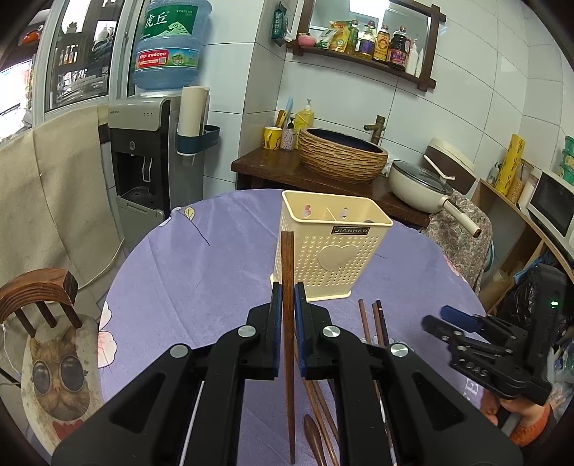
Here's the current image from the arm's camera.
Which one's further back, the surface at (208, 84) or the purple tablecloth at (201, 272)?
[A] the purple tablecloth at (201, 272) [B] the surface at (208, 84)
[B]
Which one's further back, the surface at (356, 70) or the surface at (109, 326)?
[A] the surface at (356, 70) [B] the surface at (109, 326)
[A]
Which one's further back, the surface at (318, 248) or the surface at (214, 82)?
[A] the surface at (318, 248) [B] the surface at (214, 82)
[B]
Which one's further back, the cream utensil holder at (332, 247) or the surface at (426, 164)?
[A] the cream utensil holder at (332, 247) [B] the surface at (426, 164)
[B]
